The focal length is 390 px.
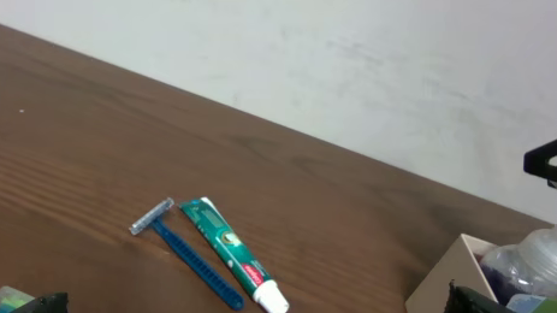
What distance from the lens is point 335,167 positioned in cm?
57.2

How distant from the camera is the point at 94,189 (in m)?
0.353

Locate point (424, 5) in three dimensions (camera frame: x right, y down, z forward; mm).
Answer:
(193, -201, 541)

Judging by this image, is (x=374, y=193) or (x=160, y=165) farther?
(x=374, y=193)

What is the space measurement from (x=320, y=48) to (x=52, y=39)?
1.358 ft

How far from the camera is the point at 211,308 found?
0.290m

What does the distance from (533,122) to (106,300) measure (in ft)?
2.049

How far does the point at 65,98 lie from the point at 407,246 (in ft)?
1.481

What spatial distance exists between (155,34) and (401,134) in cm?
40.6

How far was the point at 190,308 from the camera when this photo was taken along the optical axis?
283mm

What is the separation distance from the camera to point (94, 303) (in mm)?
257

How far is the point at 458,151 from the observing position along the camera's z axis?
636 millimetres

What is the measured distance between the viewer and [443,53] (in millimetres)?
569

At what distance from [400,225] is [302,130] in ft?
0.722

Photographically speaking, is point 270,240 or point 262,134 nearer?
point 270,240

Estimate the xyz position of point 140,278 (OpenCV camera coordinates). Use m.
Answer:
(-0.106, 0.093, 0.288)

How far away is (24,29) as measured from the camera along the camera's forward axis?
0.585 m

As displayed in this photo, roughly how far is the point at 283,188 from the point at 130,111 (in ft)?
0.728

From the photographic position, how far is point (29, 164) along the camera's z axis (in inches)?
13.74

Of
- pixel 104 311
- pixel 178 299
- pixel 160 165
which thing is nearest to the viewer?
pixel 104 311

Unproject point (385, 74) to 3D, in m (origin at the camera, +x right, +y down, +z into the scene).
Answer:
(0.155, -0.119, 0.586)

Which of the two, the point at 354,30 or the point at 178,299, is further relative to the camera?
the point at 354,30

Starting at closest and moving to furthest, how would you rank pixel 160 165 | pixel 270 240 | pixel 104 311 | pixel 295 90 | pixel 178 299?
pixel 104 311, pixel 178 299, pixel 270 240, pixel 160 165, pixel 295 90
